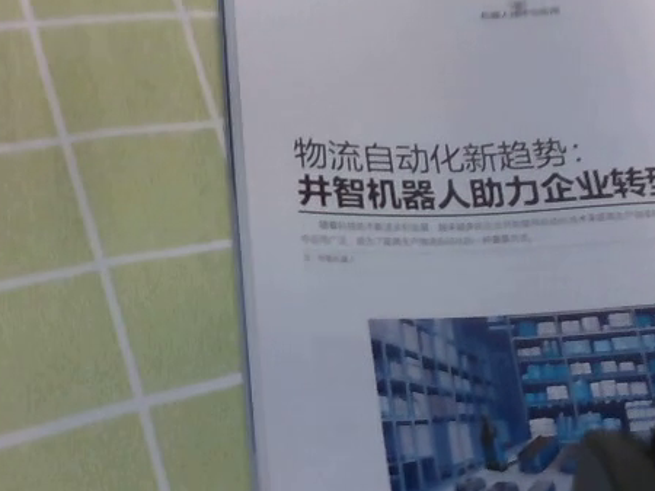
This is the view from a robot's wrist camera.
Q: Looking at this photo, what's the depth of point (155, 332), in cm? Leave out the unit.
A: 27.4
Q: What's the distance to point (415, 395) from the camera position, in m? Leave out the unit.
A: 0.297
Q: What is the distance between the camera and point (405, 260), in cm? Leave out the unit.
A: 32.0
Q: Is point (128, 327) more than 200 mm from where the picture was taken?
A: Yep
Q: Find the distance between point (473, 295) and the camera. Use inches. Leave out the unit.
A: 12.7
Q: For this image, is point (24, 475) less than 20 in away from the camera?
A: Yep
